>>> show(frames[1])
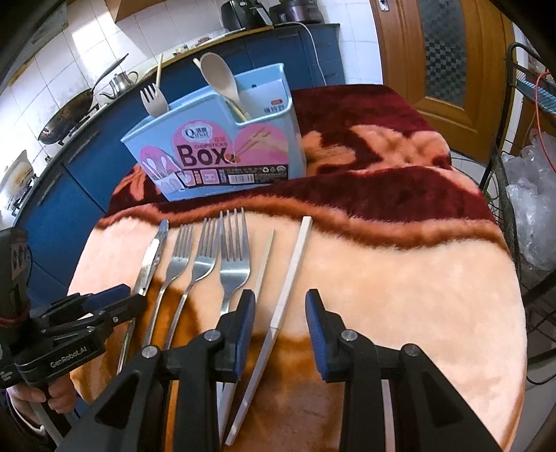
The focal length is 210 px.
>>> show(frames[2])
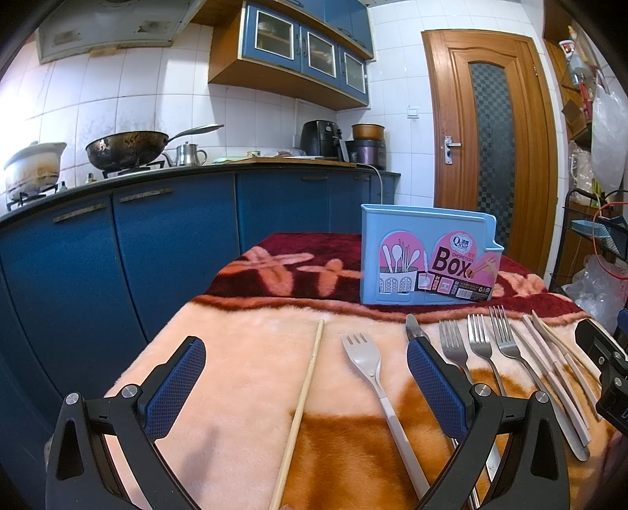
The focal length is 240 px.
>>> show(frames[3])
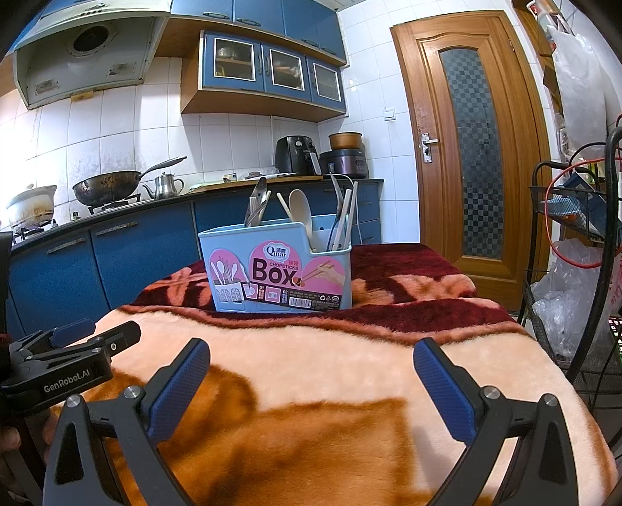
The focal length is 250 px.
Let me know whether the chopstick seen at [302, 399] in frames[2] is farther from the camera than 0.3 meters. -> no
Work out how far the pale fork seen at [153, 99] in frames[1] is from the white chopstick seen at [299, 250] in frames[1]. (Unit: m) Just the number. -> 0.241
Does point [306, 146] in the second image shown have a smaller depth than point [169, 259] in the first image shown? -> no
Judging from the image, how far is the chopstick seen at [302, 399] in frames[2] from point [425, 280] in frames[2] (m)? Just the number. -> 0.187
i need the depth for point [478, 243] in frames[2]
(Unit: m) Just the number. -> 0.230
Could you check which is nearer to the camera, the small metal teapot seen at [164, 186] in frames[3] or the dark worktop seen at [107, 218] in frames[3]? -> dark worktop
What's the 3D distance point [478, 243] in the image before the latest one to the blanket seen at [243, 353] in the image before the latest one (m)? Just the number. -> 0.274
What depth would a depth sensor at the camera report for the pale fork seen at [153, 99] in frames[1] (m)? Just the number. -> 0.178
